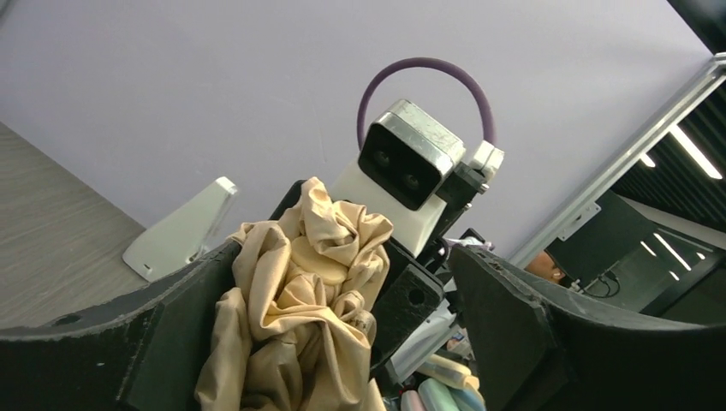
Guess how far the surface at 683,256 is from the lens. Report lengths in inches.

166.3 inches

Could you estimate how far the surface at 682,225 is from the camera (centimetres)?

421.3 centimetres

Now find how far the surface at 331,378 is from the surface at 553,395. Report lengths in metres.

0.059 metres

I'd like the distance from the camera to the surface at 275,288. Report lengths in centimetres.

11.0 centimetres

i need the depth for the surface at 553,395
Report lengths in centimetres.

7.8 centimetres

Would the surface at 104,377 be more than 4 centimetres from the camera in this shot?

yes

